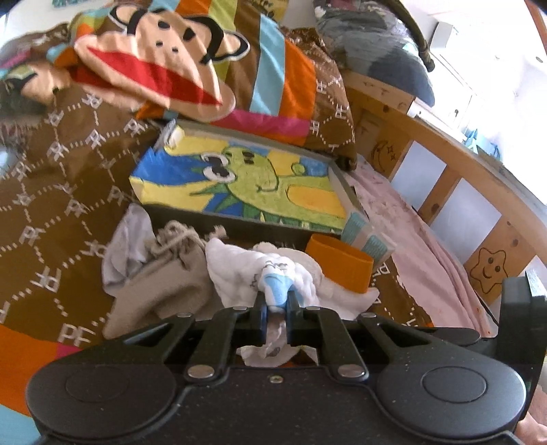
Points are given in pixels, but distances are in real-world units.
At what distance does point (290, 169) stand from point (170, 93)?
0.29 m

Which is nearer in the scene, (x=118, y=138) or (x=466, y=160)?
(x=118, y=138)

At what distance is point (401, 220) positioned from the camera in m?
0.50

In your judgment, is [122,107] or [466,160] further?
[466,160]

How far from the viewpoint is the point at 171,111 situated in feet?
1.40

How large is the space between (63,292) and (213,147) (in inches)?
14.62

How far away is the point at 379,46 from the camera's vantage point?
758mm

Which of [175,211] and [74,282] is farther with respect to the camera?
[175,211]

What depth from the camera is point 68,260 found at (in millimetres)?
207

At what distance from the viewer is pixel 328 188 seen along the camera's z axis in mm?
515

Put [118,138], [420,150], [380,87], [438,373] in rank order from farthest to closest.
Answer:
[380,87] > [420,150] > [118,138] > [438,373]

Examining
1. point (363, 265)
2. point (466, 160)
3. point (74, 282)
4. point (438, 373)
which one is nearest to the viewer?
point (438, 373)

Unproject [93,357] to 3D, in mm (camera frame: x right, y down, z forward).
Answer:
(-53, 36, 54)

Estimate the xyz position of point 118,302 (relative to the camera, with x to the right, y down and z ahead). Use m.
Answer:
(-0.140, 0.059, 0.191)

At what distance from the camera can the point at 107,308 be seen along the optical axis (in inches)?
7.85

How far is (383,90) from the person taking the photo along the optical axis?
28.47 inches

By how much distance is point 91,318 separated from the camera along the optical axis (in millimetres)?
183

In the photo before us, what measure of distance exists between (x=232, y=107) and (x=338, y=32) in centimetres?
78.2

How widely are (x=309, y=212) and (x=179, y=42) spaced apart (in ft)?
1.39

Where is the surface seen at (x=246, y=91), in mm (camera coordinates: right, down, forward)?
(-61, -290, 453)

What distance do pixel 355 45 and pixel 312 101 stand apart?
615 millimetres

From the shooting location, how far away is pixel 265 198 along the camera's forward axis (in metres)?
0.41

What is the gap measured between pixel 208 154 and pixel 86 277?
1.037ft
